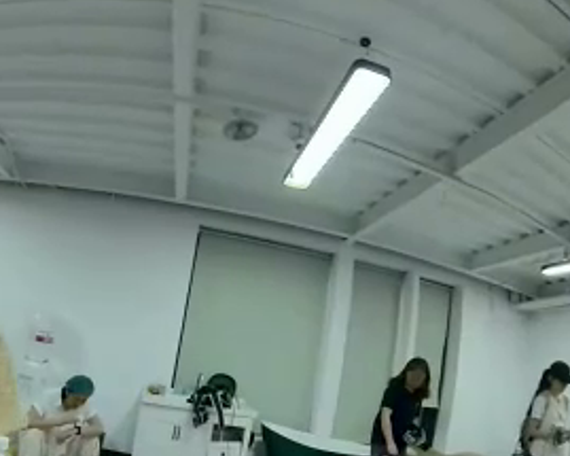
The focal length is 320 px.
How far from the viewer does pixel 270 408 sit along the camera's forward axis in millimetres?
3079

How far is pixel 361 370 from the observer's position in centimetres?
351.5

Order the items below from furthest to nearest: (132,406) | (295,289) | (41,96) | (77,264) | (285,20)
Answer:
(295,289) → (77,264) → (132,406) → (41,96) → (285,20)

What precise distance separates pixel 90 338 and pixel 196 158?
2.037 metres

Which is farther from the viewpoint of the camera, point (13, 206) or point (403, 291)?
point (403, 291)

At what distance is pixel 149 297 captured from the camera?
9.780 ft

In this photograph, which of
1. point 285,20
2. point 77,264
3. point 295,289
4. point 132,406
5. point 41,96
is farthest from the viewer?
point 295,289

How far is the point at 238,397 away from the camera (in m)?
2.963

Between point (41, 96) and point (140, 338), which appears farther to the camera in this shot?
point (140, 338)

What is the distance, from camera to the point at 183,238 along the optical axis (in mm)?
3314

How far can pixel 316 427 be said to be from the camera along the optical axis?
9.929 ft

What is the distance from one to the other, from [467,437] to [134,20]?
209.44 inches

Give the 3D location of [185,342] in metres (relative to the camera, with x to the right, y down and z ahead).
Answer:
(-0.998, 1.153, 3.013)

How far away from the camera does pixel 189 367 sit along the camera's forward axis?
9.621 ft

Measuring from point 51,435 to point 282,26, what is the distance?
2.863 m

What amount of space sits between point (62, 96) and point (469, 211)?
3.664 meters

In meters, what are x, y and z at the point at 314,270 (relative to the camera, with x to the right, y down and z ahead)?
(0.352, 0.482, 3.792)

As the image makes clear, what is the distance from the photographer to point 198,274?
3317 mm

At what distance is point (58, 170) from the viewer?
2.924 m

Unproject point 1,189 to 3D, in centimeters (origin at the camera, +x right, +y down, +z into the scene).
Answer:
(-314.4, -63.9, 284.4)

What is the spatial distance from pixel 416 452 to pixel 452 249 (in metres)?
2.460

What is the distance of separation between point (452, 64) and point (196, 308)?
2.919 metres

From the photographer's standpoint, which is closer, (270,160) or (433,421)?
(270,160)
